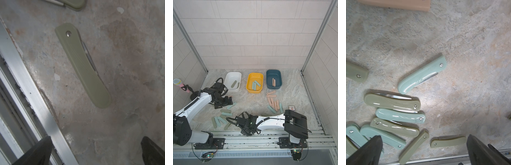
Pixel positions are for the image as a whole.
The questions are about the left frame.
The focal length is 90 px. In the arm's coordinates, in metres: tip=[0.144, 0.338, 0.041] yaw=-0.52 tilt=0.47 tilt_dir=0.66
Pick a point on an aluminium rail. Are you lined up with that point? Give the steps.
Aluminium rail: pixel (9, 47)
Where the gripper would land: (91, 125)
Offset right in the image ≈ -0.094 m
Offset up in the image ≈ 0.092 m
Image right, in the arm's axes = (cos(yaw), sin(yaw)) = (cos(-0.52), sin(-0.52)) = (0.868, -0.497)
Image up, in the arm's axes = (-sin(yaw), cos(yaw)) = (0.497, 0.868)
Move = offset right * image right + offset up * image up = -0.094 * (0.868, -0.497) + 0.092 * (0.497, 0.868) = (-0.036, 0.127) m
Target = tip + move = (0.144, 0.338) + (-0.036, 0.127) = (0.108, 0.465) m
Length of the move = sqrt((-0.036)^2 + 0.127^2) = 0.132 m
Lined up (within 0.02 m)? 0.132 >= 0.02, so no
